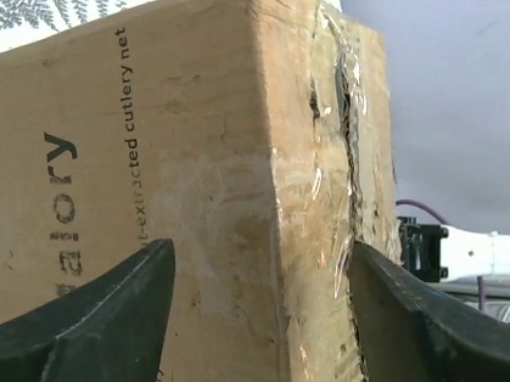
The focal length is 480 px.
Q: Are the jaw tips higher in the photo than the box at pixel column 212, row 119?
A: no
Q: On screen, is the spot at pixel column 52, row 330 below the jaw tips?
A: yes
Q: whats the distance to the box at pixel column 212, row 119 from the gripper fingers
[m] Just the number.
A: 0.04
